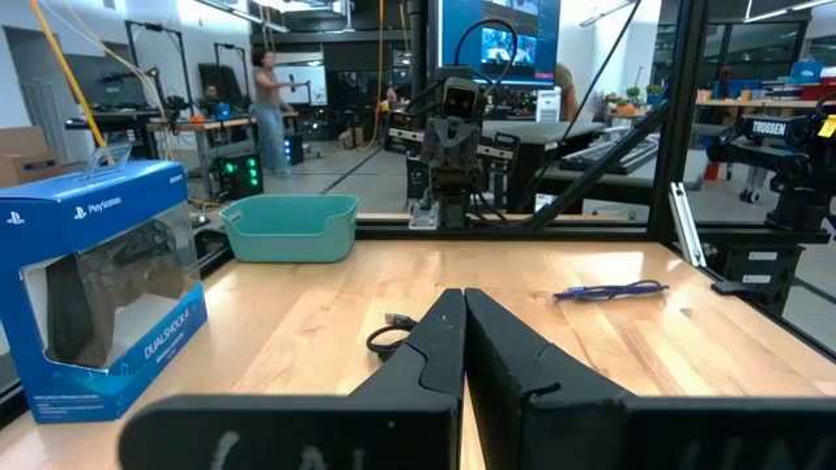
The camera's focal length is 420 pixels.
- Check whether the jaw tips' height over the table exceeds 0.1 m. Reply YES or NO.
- YES
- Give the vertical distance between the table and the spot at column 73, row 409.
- 0.019 m
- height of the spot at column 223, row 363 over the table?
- 0.000 m
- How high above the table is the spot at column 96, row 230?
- 0.158 m
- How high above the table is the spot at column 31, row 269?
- 0.138 m
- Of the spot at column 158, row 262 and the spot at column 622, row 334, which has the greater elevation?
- the spot at column 158, row 262
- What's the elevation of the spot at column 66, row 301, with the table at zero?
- 0.110 m
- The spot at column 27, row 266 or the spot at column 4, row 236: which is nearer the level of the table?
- the spot at column 27, row 266
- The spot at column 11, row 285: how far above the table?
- 0.127 m
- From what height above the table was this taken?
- 0.257 m
